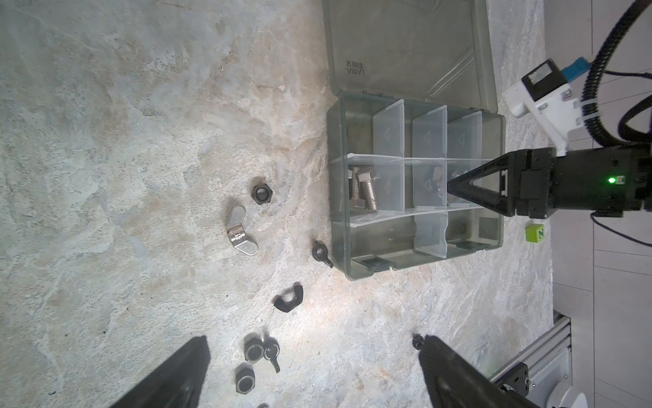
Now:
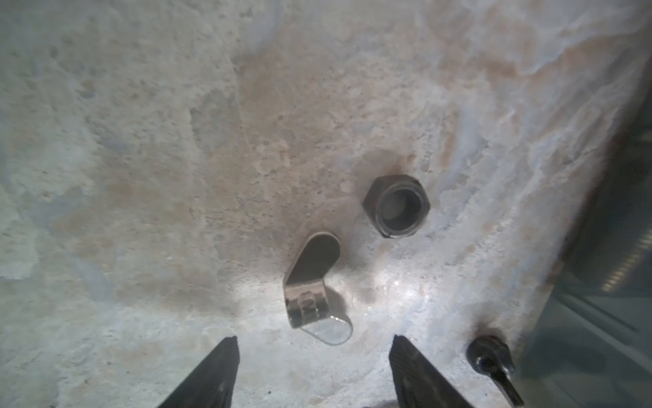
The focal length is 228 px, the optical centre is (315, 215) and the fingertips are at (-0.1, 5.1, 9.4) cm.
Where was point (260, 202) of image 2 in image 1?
[212, 201]
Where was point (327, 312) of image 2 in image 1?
[245, 239]
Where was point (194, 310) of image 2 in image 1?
[186, 254]
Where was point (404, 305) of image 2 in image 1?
[278, 236]
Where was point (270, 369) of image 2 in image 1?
[225, 281]
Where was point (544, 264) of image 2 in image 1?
[326, 210]
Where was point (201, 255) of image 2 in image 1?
[189, 226]
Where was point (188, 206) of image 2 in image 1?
[182, 206]
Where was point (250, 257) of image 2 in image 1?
[210, 224]
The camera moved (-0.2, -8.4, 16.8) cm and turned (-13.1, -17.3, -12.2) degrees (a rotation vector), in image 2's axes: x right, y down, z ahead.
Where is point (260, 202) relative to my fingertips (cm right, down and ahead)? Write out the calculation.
Same point in image 1: (212, 201)
Lens distortion: small
With the camera's turn undone = (212, 201) rotated by (13.1, 17.3, 12.2) degrees = (294, 136)
Disparity in y = 136 - 202 = -66 px
Pixels from centre = 136 - 215 = -79 px
Depth = (focal length × move down - pixels from centre × move ahead) / disparity = (228 × (-8.4) - (-79) × 16.8) / (-66) = (-1915.2 - (-1327.2)) / (-66) = -588 / (-66) = 8.9 cm
Right of the camera = (x - centre x) × depth / focal length = (260 - 315) × 8.9 / 228 = -2.1 cm
Down from the camera = (y - centre y) × depth / focal length = (202 - 215) × 8.9 / 228 = -0.5 cm
From the fingertips = (right, down, depth) - fingertips = (-2.1, -0.5, 8.9) - (-0.1, 5.1, 9.4) = (-2.0, -5.6, -0.5) cm
Is that point where the fingertips would close? no
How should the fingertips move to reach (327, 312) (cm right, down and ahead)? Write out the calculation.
Same point in image 1: (245, 239)
Lens distortion: small
With the camera's turn undone = (245, 239) rotated by (13.1, 17.3, 12.2) degrees = (318, 179)
Disparity in y = 179 - 312 = -133 px
Pixels from centre = 179 - 215 = -36 px
Depth = (focal length × move down - pixels from centre × move ahead) / disparity = (228 × (-8.4) - (-36) × 16.8) / (-133) = (-1915.2 - (-604.8)) / (-133) = -1310.4 / (-133) = 9.9 cm
Right of the camera ≈ 0.5 cm
Down from the camera ≈ 3.9 cm
From the fingertips = (right, down, depth) - fingertips = (0.5, 3.9, 9.9) - (-0.1, 5.1, 9.4) = (0.6, -1.2, 0.5) cm
Is that point where the fingertips would close? maybe
